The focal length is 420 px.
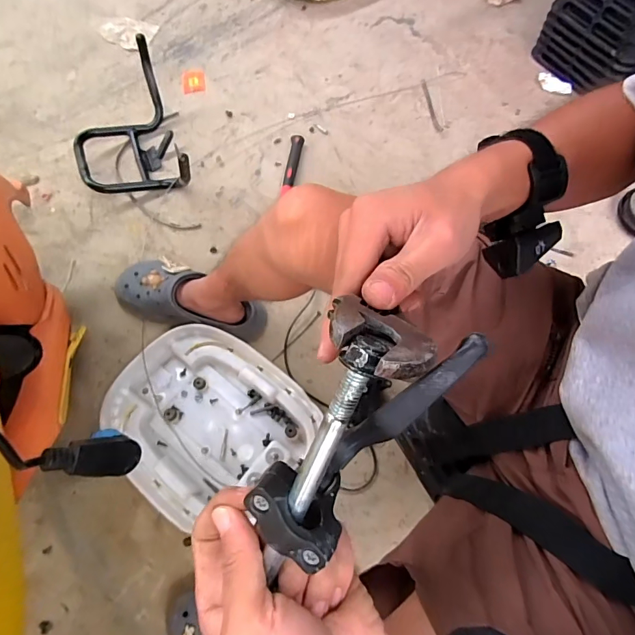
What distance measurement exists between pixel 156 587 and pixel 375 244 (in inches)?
26.11

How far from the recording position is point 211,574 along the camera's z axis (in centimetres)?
22.6

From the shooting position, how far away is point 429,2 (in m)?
1.101

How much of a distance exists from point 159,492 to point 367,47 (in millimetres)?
1088

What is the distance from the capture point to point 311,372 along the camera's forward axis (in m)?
0.734

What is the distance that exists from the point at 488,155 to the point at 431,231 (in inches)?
3.61

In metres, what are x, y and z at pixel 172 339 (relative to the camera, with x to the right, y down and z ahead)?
(-0.247, 0.038, 0.736)

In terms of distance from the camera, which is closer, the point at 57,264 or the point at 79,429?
the point at 79,429

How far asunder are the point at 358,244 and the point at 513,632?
28.0 cm

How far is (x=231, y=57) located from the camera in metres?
1.021

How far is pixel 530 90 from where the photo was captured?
976mm

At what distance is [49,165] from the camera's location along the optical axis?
0.919 m

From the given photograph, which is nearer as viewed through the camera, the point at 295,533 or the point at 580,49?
the point at 295,533

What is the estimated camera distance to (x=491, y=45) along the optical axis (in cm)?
105.0

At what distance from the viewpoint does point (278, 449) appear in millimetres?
667

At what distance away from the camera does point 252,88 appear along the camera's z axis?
992 millimetres

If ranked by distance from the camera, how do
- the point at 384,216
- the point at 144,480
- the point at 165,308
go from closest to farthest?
the point at 384,216
the point at 144,480
the point at 165,308

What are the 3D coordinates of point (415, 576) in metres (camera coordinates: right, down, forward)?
(0.082, 0.216, 0.344)

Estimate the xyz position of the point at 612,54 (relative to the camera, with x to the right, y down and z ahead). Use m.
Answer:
(0.641, -0.570, 0.858)

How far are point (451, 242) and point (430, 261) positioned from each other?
1.6cm

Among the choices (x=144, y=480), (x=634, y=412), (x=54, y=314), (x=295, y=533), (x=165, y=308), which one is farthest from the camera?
(x=165, y=308)

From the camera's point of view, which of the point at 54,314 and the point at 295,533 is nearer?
the point at 295,533

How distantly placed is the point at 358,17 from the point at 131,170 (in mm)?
701
